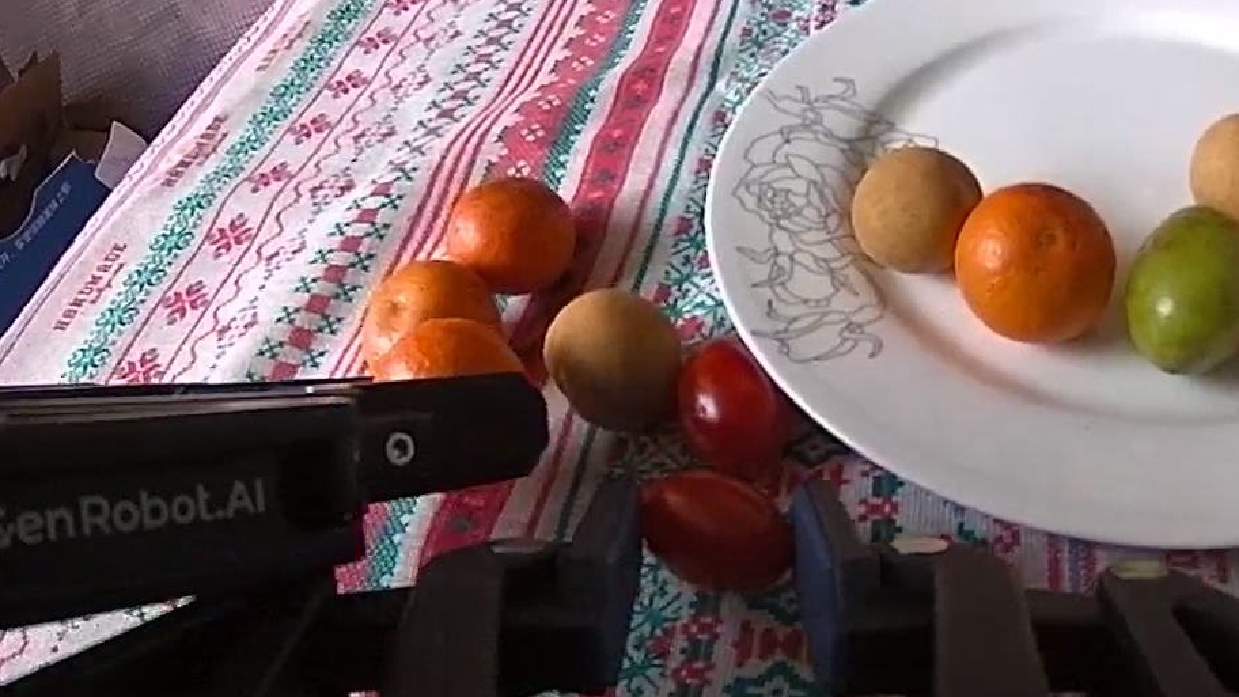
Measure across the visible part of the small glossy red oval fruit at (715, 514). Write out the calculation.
True size ≈ 1.7 cm
Opposite edges: (715, 473), (715, 588)
Size in the image = 588 - 473 = 115 px
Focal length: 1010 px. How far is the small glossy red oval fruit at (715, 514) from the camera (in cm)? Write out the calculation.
Distance = focal length · true size / size in the image = 1010 · 1.7 / 115 = 14.9 cm
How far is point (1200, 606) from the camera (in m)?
0.079
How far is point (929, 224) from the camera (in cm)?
19.8
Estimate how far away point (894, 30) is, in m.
0.277
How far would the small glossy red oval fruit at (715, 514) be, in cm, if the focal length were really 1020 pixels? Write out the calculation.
Distance = focal length · true size / size in the image = 1020 · 1.7 / 115 = 15.1 cm
